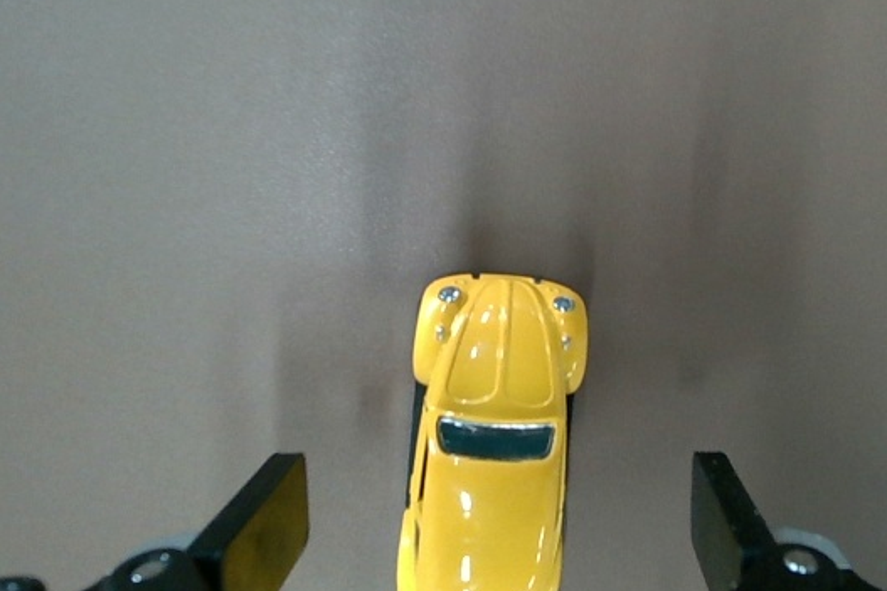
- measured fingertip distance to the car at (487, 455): 0.6 cm.
